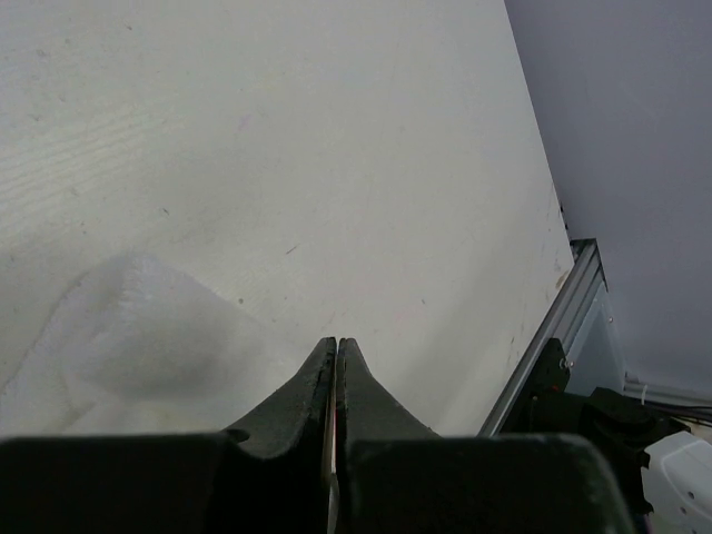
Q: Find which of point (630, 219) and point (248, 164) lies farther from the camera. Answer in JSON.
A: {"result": "point (630, 219)"}
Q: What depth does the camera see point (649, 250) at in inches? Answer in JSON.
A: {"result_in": 23.9}
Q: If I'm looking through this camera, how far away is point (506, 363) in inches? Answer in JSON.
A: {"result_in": 18.8}
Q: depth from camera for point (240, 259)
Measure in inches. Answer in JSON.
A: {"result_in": 10.2}
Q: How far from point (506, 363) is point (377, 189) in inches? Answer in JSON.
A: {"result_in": 10.3}
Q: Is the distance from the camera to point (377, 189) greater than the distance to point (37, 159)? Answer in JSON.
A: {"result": true}
